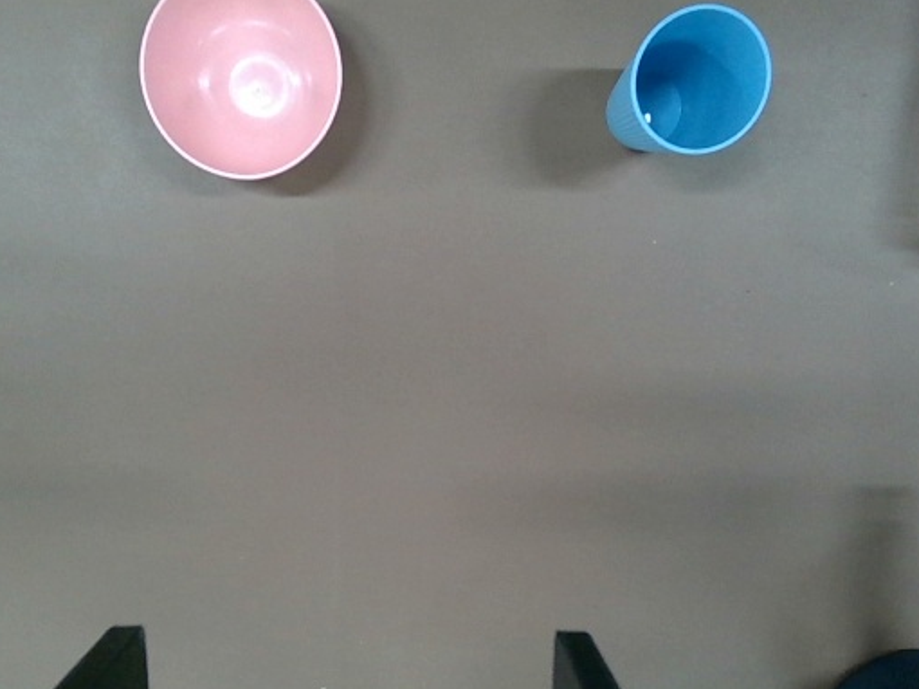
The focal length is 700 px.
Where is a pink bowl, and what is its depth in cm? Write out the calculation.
Pixel: (240, 64)
Edge pixels: (141, 71), (341, 71)
Apparent size = 341 - 141 = 200 px
Physical size ~ 13.5 cm
Distance from the camera = focal length * physical size / apparent size = 700 * 13.5 / 200 = 47.2 cm
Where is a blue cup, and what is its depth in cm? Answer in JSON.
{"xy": [692, 91], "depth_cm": 48.7}
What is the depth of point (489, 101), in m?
0.510
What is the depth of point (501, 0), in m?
0.495
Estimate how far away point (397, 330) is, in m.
0.549
